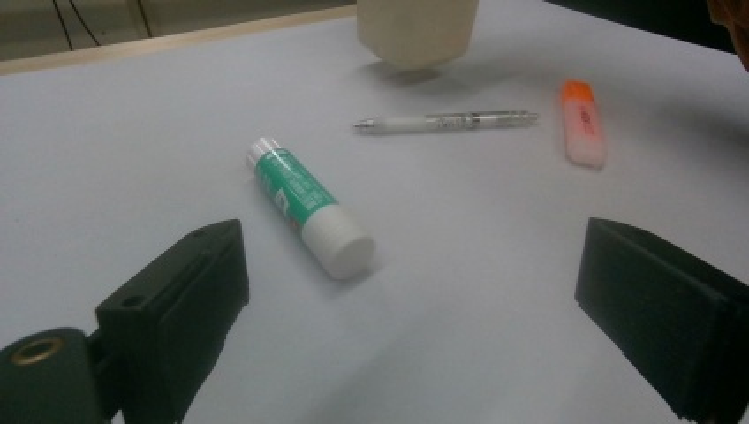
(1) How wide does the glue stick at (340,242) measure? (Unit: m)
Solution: Probably around 0.023 metres.
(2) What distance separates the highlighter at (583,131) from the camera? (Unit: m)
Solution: 0.276 metres, roughly.
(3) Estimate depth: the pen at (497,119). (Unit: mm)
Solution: About 293 millimetres.
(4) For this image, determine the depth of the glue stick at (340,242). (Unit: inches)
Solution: Its depth is about 6.7 inches.
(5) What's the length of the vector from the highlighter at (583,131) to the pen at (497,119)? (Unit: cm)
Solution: About 6.1 centimetres.
